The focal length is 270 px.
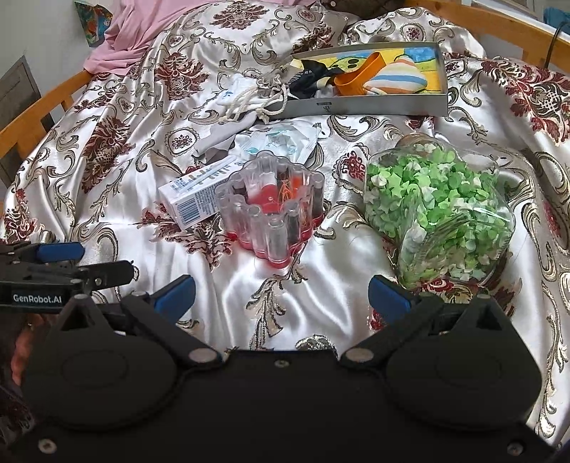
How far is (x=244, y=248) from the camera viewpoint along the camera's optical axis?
24.0cm

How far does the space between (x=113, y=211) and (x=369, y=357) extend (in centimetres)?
34.1

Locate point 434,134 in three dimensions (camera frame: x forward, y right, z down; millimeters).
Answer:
(267, 181, -104)

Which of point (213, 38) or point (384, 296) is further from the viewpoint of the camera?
point (213, 38)

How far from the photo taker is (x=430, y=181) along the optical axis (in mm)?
185

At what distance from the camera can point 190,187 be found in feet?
0.864

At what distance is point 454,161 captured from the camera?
7.59 inches

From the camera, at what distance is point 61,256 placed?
7.55 inches

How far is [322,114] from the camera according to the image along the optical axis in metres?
0.360

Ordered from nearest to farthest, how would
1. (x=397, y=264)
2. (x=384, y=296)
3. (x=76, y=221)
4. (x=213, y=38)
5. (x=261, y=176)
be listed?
(x=384, y=296) < (x=397, y=264) < (x=261, y=176) < (x=76, y=221) < (x=213, y=38)

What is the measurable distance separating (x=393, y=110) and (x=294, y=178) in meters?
0.187

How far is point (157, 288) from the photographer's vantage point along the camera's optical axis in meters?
0.195

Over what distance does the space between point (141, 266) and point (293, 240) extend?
0.442ft

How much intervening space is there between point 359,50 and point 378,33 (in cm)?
11.9

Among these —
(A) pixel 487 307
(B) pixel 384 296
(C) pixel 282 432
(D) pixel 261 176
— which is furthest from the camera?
(D) pixel 261 176

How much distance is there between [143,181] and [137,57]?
0.720m

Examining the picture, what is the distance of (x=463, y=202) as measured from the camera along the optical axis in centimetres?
16.0

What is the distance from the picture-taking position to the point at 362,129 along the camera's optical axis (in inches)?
12.24

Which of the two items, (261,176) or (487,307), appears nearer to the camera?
(487,307)

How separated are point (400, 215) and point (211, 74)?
54.9cm

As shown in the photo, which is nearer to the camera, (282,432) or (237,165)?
(282,432)

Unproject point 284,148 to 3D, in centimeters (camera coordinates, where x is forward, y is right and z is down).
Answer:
(28.8, 0.3, -8.1)

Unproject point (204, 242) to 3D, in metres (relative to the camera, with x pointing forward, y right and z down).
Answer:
(0.248, -0.074, 0.020)
